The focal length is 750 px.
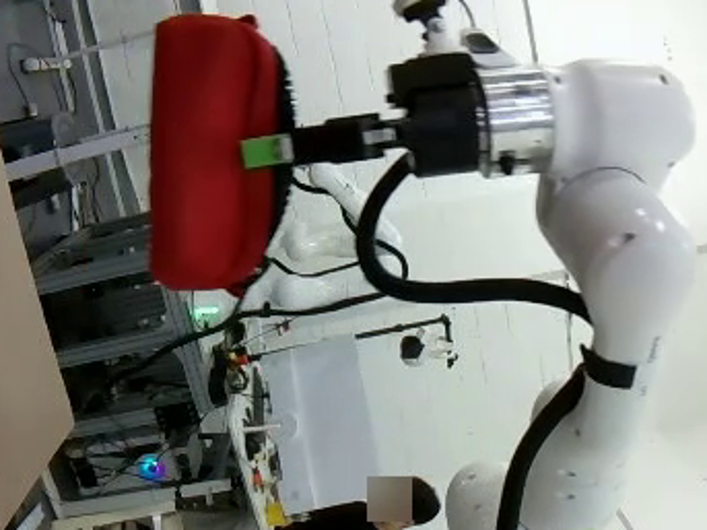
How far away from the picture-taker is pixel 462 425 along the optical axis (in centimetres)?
455.5

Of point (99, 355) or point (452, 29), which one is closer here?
point (452, 29)

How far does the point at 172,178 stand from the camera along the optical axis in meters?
0.53

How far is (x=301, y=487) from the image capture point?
101.66 inches

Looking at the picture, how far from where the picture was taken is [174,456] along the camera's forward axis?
8.979 feet

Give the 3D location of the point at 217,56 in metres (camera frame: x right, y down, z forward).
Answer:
(-0.097, -0.153, 0.526)

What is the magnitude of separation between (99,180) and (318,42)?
55.04 inches

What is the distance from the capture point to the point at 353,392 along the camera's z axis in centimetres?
252.8

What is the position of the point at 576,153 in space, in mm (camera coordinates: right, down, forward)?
(168, -87, 548)

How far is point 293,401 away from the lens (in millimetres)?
2582

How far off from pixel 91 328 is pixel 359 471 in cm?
110.2

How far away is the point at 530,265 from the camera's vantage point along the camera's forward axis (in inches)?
171.82

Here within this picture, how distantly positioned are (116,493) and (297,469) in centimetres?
76.9

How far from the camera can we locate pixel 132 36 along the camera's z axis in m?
3.47

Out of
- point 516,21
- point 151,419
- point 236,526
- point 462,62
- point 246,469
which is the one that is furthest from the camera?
point 516,21

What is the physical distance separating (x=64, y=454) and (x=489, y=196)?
8.854 feet

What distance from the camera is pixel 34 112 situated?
2936 mm

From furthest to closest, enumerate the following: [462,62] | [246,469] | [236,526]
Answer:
1. [236,526]
2. [246,469]
3. [462,62]

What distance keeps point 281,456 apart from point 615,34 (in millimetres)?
2982

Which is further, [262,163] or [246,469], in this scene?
[246,469]

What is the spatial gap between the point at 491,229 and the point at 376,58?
118.4 cm

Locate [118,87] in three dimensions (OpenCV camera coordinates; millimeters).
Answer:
(-1201, -941, 3689)

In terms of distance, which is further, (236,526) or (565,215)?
(236,526)
